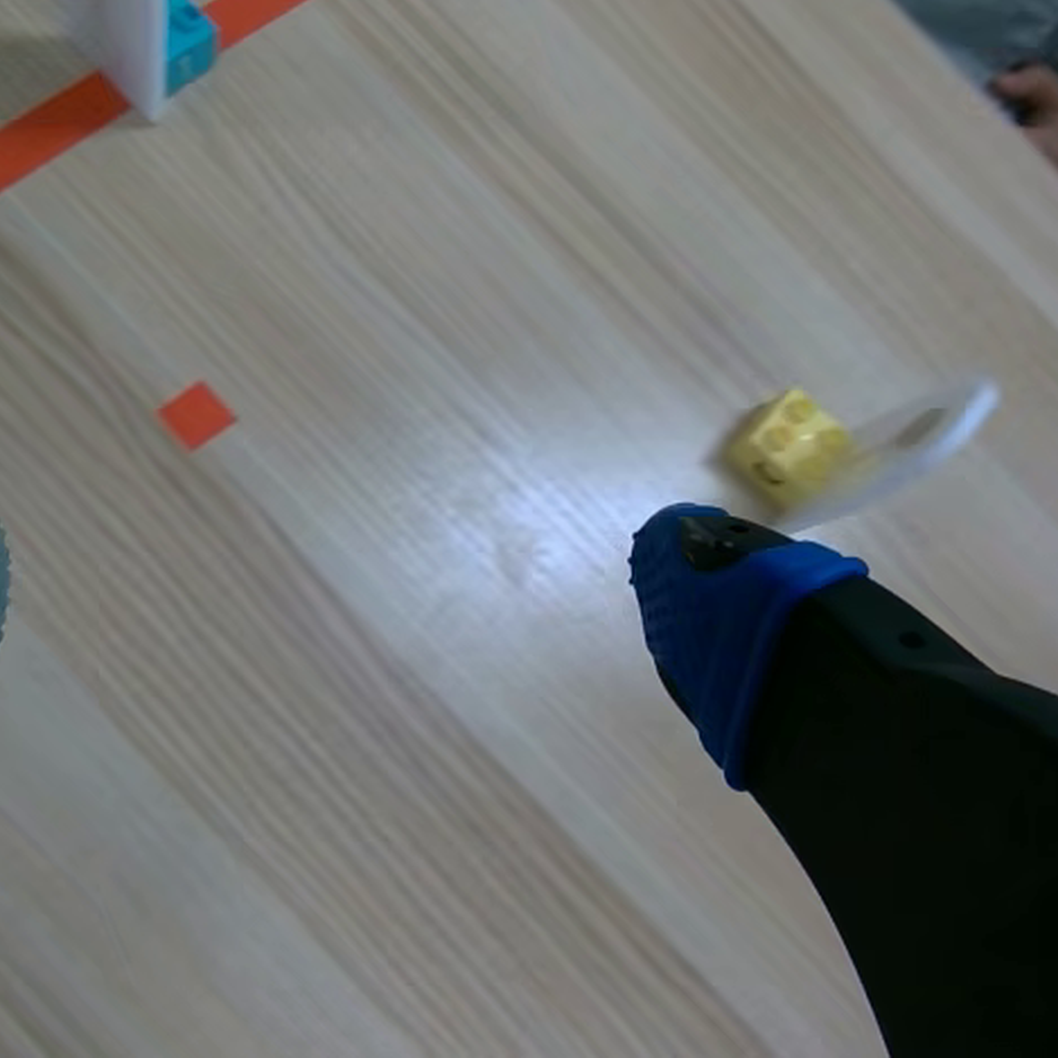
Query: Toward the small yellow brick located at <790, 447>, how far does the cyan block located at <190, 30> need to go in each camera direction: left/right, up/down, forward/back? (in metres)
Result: Right 0.229 m, down 0.152 m, forward 0.023 m.
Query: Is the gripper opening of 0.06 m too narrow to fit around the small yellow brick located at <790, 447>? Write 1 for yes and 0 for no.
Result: 0
